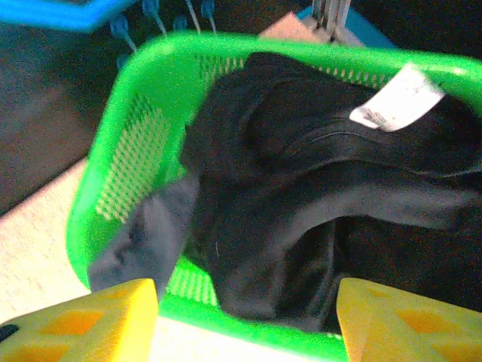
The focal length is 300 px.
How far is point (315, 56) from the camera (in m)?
0.275
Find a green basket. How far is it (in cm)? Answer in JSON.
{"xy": [105, 158], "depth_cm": 27.9}
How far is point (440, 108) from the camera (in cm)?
24.7
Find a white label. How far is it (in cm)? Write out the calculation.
Position in the image: (397, 96)
Edge pixels: (381, 89), (411, 123)
Span in pixels = √((411 − 381)² + (123 − 89)²) = 45 px
Actual span ≈ 3.8 cm
Distance from the camera = focal length × actual span / span in pixels = 300 × 3.8 / 45 = 25.3 cm
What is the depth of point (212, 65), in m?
0.316
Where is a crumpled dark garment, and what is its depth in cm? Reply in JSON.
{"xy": [301, 196], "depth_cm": 20.0}
